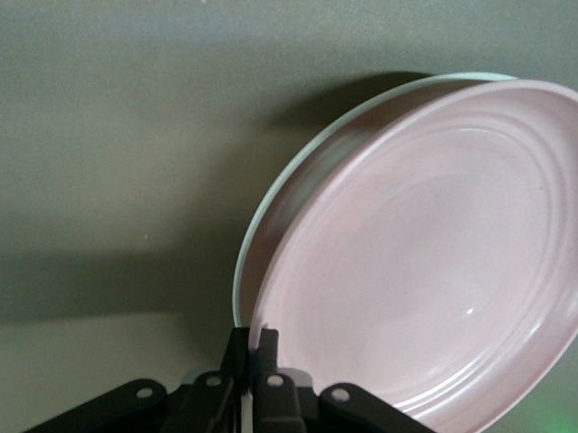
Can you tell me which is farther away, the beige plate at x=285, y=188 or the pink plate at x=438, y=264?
pink plate

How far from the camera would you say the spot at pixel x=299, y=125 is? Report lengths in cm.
17.1

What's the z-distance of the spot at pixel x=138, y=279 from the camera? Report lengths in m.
0.183

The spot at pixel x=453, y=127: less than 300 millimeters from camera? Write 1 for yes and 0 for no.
1

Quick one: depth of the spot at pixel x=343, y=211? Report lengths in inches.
6.5

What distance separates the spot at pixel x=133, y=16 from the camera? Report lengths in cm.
13.7

